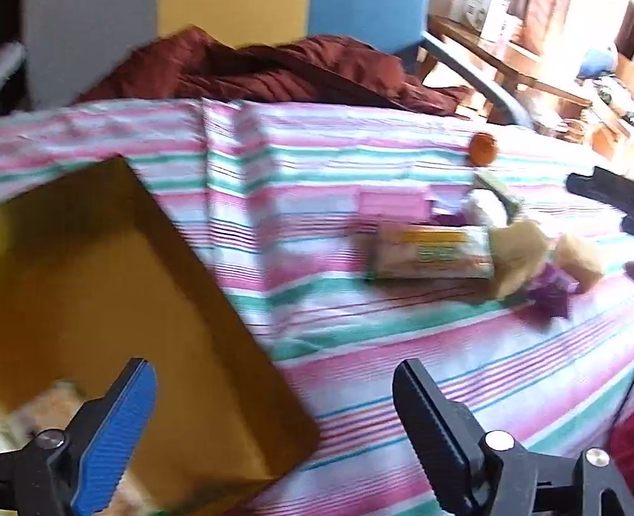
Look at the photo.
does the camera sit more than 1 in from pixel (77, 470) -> yes
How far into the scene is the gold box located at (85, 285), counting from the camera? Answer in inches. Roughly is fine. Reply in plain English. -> The distance from the camera to the gold box located at (85, 285) is 10 in.
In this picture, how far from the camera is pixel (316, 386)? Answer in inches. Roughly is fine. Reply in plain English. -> From the viewpoint of this photo, pixel (316, 386) is 10 in away.
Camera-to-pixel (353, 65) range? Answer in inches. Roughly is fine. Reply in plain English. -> As far as I can tell, pixel (353, 65) is 24 in from the camera.
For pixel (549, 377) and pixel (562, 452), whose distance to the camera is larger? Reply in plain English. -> Of pixel (549, 377) and pixel (562, 452), the one farther from the camera is pixel (549, 377).
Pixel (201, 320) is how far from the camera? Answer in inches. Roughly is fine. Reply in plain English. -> The range from the camera to pixel (201, 320) is 10 in.
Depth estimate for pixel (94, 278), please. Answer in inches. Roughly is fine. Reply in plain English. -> The z-distance from the camera to pixel (94, 278) is 10 in.
